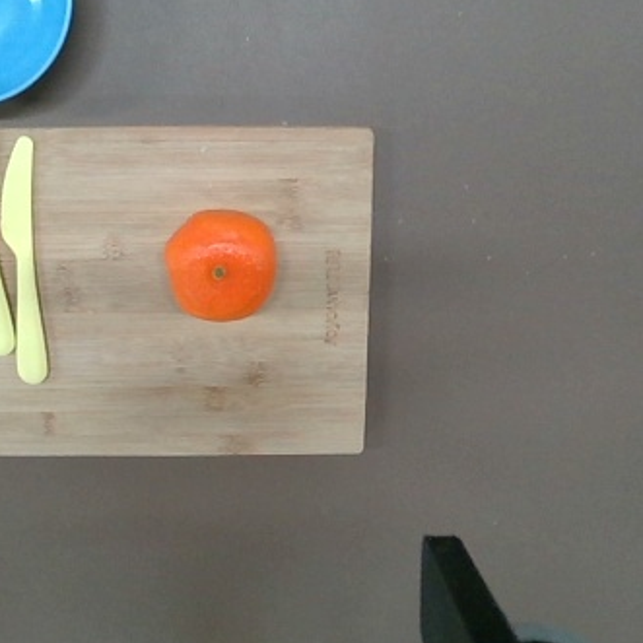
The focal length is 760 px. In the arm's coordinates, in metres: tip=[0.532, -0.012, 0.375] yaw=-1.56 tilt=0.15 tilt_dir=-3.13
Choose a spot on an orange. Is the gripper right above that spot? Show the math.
Orange: pixel (224, 255)
Spot straight below the gripper: (231, 249)
Error right in the image ≈ -0.005 m
Error up in the image ≈ -0.004 m
Image right, in the arm's axes = (cos(yaw), sin(yaw)) = (cos(-1.56), sin(-1.56)) = (0.011, -1.000)
Image up, in the arm's axes = (-sin(yaw), cos(yaw)) = (1.000, 0.011)
Move = error right * image right + error up * image up = -0.005 * (0.011, -1.000) + (-0.004) * (1.000, 0.011) = (-0.004, 0.005) m
New position = tip + move = (0.532, -0.012) + (-0.004, 0.005) = (0.528, -0.007) m
Length of the move = sqrt((-0.004)^2 + 0.005^2) = 0.006 m
Lined up (within 0.02 m)? 0.006 < 0.02, so yes
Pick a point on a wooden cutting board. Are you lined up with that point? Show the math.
Wooden cutting board: pixel (150, 377)
Spot straight below the gripper: (231, 249)
Error right in the image ≈ -0.062 m
Error up in the image ≈ -0.104 m
Image right, in the arm's axes = (cos(yaw), sin(yaw)) = (cos(-1.56), sin(-1.56)) = (0.011, -1.000)
Image up, in the arm's axes = (-sin(yaw), cos(yaw)) = (1.000, 0.011)
Move = error right * image right + error up * image up = -0.062 * (0.011, -1.000) + (-0.104) * (1.000, 0.011) = (-0.105, 0.061) m
New position = tip + move = (0.532, -0.012) + (-0.105, 0.061) = (0.427, 0.049) m
Length of the move = sqrt((-0.105)^2 + 0.061^2) = 0.121 m
Lined up (within 0.02 m)? 0.121 >= 0.02, so no
